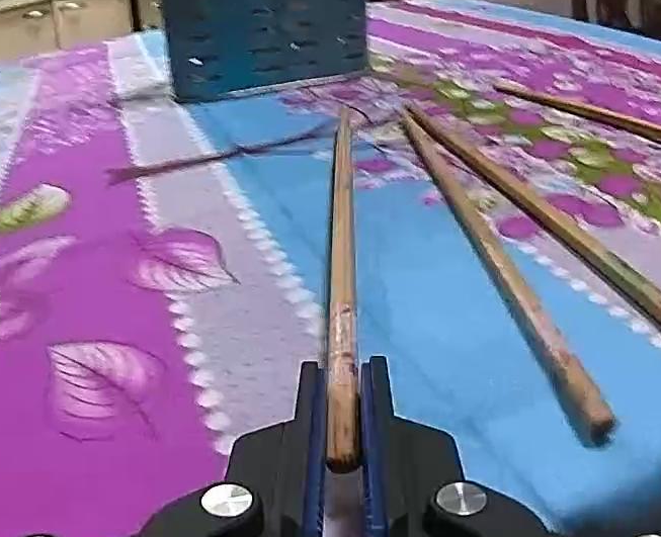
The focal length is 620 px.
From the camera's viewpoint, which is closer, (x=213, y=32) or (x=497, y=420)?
(x=497, y=420)

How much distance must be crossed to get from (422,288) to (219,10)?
27.7 cm

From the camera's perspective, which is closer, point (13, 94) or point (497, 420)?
point (497, 420)

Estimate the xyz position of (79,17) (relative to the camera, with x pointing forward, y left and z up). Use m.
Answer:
(2.790, 1.281, 1.245)

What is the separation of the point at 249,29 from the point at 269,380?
30.1cm

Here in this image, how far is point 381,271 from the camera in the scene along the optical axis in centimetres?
20.3

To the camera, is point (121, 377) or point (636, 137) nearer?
point (121, 377)

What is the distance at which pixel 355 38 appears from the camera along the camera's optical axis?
0.42m

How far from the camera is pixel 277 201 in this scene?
25.6 centimetres

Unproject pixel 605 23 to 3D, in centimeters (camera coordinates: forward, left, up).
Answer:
(192.6, -97.6, 84.9)

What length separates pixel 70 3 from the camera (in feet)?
9.03

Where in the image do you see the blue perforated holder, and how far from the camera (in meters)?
(261, 2), 0.386 meters

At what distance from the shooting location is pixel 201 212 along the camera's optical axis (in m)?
0.25

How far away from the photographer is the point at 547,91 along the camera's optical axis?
0.38 m

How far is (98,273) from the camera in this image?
0.702 feet

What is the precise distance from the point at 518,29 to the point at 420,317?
1.764 feet

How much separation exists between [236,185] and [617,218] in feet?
0.54

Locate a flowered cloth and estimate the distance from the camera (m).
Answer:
(18, 255), 0.231 m

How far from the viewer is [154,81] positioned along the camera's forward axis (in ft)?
1.58

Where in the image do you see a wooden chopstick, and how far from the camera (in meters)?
(342,255), 0.189 meters
